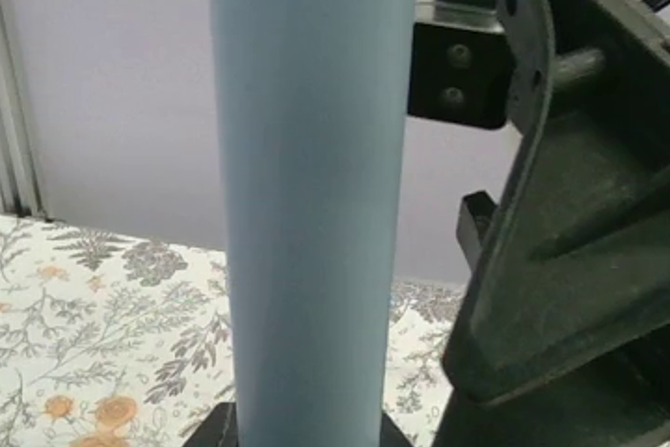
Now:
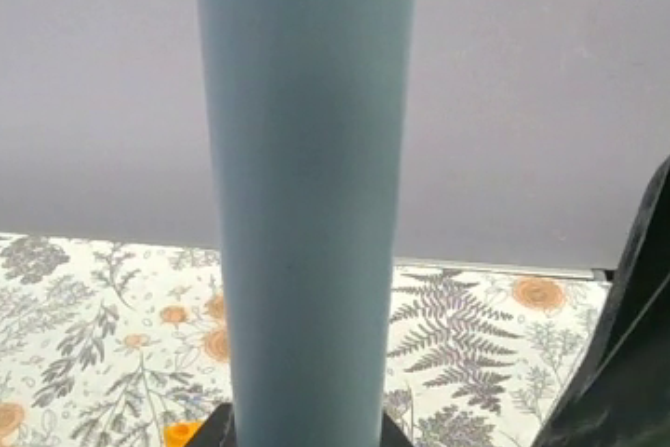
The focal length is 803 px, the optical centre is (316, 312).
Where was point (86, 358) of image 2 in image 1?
[198, 361]
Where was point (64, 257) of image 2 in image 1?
[182, 264]
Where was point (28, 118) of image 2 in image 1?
[161, 129]
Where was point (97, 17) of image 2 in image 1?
hidden
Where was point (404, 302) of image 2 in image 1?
hidden
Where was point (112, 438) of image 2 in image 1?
hidden
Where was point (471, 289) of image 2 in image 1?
hidden
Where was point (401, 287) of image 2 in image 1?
hidden
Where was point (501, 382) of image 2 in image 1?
hidden
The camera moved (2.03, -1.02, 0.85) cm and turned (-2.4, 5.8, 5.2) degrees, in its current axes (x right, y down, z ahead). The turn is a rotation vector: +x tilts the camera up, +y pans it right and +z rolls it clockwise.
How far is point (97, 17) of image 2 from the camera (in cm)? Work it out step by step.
Same point in image 1: hidden, so can't triangulate
Depth by eye ~ 62.2 cm
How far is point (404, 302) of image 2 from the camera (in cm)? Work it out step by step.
Same point in image 1: hidden, so can't triangulate
Depth by eye ~ 60.8 cm
